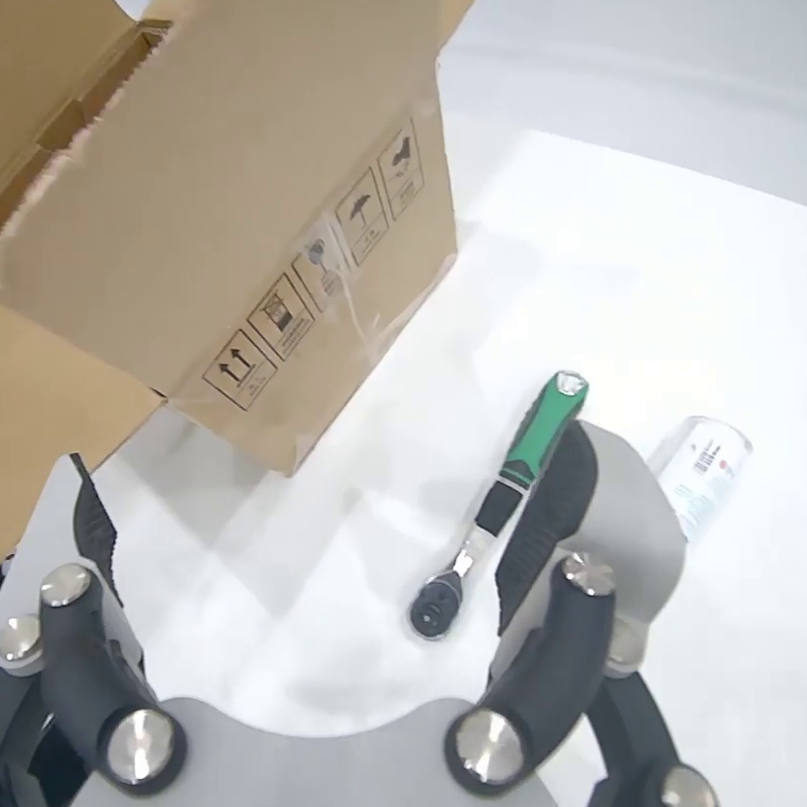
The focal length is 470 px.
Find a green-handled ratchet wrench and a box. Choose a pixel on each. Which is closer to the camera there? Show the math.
Green-handled ratchet wrench: at (435, 607), depth ≈ 28.5 cm
Box: at (224, 195), depth ≈ 17.9 cm
Comparison: 17.9 < 28.5
Closer to the camera: box
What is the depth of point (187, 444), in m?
0.42
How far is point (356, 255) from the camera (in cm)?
28.4
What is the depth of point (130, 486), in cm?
42.2
